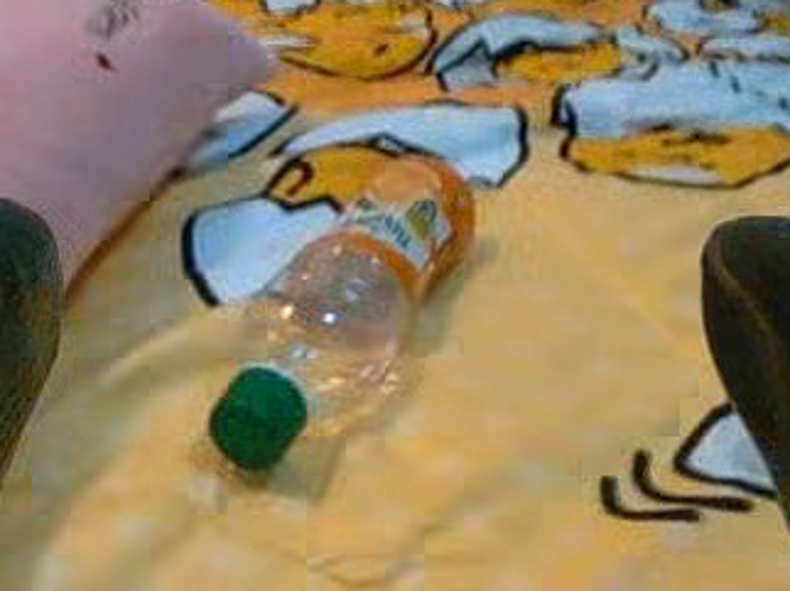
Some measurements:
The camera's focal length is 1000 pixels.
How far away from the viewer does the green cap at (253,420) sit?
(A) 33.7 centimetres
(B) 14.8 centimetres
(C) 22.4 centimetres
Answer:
A
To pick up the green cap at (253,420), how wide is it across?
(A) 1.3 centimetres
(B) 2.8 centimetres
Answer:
B
